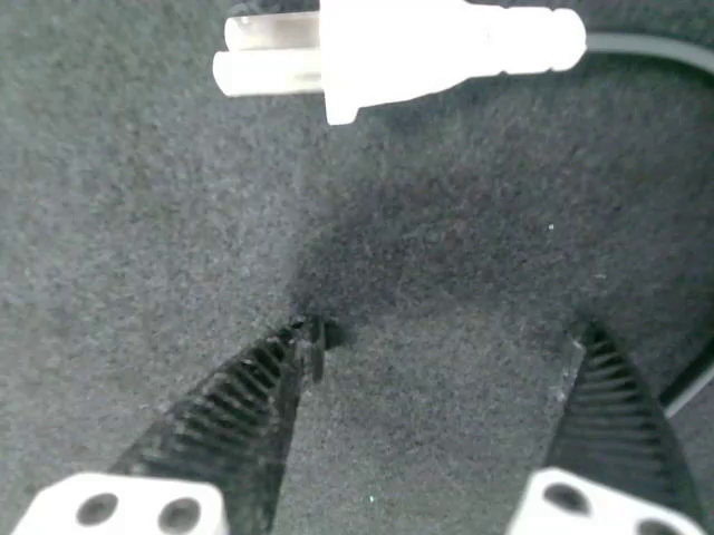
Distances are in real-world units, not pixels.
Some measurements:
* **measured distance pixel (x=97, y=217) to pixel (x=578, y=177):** 96 mm
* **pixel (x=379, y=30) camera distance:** 71 mm
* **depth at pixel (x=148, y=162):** 99 mm
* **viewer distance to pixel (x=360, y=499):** 145 mm
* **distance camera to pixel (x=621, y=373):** 101 mm
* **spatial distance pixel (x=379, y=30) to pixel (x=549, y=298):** 68 mm
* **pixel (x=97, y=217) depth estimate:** 105 mm
